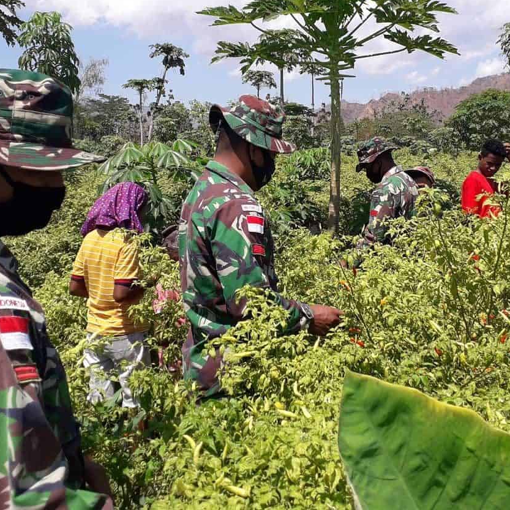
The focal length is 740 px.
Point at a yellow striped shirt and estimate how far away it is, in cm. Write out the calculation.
Pixel: (103, 277)
Opposite edges: (106, 230), (111, 335)
Span in pixels = sqrt((111 - 106)**2 + (335 - 230)**2) = 105 px
Physical span ~ 47.7 cm
Depth = focal length * physical span / span in pixels = 740 * 47.7 / 105 = 336.2 cm
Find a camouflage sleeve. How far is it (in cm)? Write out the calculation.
Pixel: (248, 259)
Opposite edges: (221, 206), (286, 331)
Span in pixels = sqrt((286 - 221)**2 + (331 - 206)**2) = 141 px
Physical span ~ 46.3 cm
Depth = focal length * physical span / span in pixels = 740 * 46.3 / 141 = 243.0 cm
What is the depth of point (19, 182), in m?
1.80
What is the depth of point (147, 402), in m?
2.22
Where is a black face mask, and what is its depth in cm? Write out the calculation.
Pixel: (263, 169)
Opposite edges: (262, 149), (262, 186)
Span in pixels = 186 - 149 = 37 px
Physical span ~ 13.5 cm
Depth = focal length * physical span / span in pixels = 740 * 13.5 / 37 = 270.0 cm
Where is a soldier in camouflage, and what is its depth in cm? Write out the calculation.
Pixel: (234, 237)
Opposite edges: (215, 393), (247, 95)
Span in pixels = sqrt((247 - 215)**2 + (393 - 95)**2) = 300 px
Physical span ~ 101.9 cm
Depth = focal length * physical span / span in pixels = 740 * 101.9 / 300 = 251.4 cm
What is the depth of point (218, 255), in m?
2.43
